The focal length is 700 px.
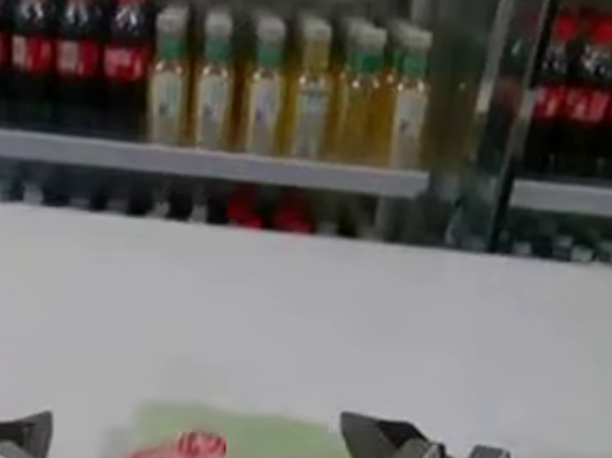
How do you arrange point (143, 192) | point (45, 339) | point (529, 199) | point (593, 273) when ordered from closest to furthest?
point (45, 339)
point (593, 273)
point (529, 199)
point (143, 192)

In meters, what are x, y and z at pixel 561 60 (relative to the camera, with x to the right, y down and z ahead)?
(0.362, -0.244, 1.117)

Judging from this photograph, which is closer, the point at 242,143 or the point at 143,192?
the point at 242,143

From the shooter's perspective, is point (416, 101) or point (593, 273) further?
point (416, 101)

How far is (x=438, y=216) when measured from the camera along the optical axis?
3.614 feet

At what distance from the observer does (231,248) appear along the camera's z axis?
53.6 cm

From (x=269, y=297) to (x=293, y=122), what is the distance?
0.657 meters

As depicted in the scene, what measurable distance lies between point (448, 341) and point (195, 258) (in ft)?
0.593

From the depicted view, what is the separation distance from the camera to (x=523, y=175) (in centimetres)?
114.9

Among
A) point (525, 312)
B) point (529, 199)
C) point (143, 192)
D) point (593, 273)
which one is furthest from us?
point (143, 192)

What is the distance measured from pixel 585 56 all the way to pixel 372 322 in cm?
81.7

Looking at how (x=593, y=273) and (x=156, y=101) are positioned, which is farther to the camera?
(x=156, y=101)

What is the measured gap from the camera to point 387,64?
3.671ft

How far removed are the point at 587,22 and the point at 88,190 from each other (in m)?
0.866

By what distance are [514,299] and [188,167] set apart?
25.12 inches

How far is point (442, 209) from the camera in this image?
108.9 centimetres

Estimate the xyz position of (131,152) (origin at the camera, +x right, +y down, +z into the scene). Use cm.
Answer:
(-26.7, -11.8, 104.5)

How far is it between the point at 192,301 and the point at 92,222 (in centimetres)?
14.3

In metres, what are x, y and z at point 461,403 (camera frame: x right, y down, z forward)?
(0.080, 0.093, 0.394)

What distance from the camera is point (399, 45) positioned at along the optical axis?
1.103 m

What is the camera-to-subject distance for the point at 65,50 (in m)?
1.005

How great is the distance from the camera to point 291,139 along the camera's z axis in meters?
1.096

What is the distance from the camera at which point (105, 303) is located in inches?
16.50
